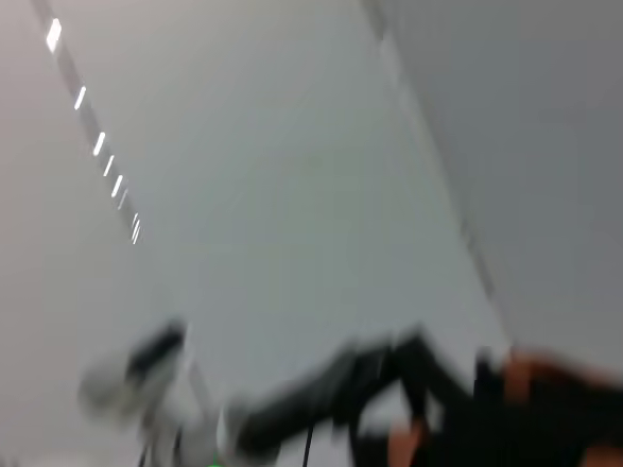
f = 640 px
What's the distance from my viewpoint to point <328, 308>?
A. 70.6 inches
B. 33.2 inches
B.

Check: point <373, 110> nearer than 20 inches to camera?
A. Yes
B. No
B.

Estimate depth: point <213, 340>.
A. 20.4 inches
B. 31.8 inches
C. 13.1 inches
B.

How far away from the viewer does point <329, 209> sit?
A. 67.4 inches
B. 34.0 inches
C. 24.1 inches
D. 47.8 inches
B.

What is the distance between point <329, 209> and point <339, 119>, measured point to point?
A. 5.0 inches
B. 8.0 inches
A.

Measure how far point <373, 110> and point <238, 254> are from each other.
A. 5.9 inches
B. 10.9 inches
B.

